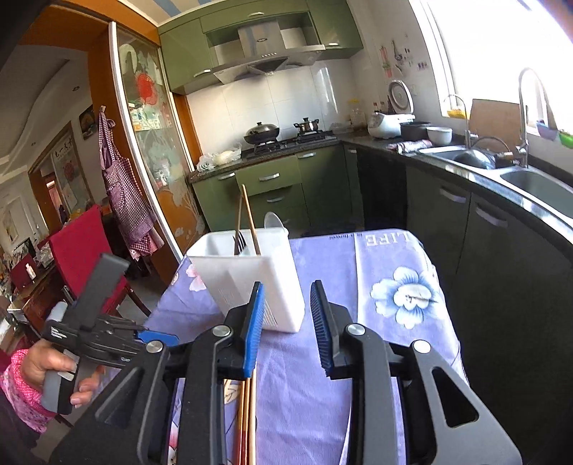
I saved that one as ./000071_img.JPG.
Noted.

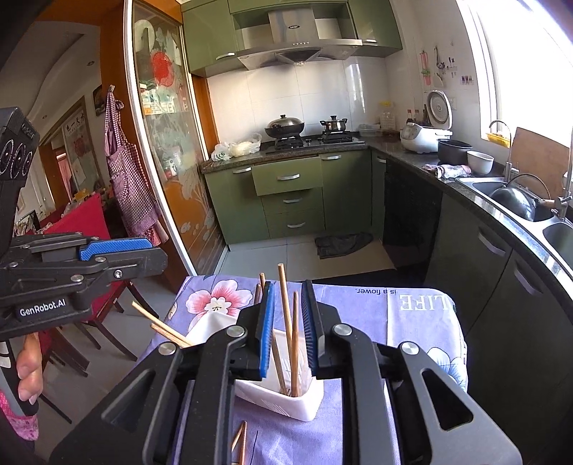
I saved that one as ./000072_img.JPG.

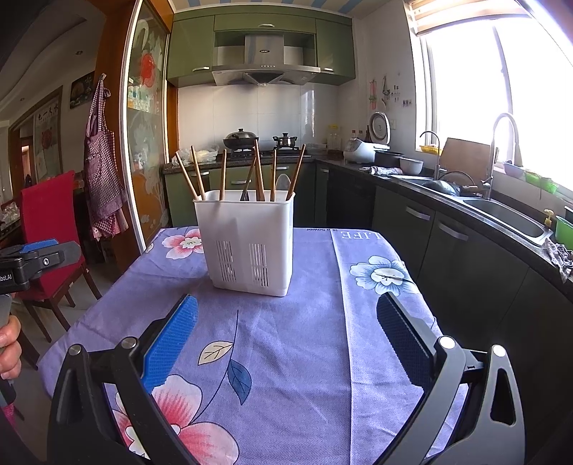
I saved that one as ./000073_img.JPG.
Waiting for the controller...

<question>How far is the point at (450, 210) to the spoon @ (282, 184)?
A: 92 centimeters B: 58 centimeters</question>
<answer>B</answer>
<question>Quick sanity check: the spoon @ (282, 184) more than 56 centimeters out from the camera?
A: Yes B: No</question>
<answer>B</answer>
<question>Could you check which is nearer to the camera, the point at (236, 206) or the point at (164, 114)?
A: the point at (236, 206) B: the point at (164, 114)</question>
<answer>A</answer>
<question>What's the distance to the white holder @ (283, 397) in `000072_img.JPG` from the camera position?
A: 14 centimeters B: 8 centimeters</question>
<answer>A</answer>
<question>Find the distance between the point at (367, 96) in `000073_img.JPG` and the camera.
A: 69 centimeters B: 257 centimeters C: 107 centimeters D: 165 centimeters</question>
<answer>D</answer>
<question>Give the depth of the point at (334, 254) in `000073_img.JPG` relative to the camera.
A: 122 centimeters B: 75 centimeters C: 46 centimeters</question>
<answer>C</answer>
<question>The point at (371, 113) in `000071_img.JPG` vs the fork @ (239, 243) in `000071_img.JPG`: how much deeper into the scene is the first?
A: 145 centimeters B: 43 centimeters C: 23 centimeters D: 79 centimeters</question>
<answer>A</answer>
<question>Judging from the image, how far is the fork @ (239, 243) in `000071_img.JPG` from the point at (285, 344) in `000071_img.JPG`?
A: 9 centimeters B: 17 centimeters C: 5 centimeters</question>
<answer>B</answer>
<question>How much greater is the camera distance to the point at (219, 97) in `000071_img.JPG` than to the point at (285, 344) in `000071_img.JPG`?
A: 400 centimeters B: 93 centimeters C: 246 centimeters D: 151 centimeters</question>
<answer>D</answer>
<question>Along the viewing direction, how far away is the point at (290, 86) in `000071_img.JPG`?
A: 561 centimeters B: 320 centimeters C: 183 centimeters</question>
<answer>C</answer>
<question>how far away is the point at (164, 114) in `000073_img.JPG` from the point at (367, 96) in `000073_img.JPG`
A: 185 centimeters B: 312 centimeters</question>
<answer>A</answer>
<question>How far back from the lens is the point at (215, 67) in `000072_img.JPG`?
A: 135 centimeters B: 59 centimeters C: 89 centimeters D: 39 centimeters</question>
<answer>A</answer>
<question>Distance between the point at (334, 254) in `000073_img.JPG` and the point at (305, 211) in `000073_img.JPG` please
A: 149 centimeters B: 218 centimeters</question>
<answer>A</answer>
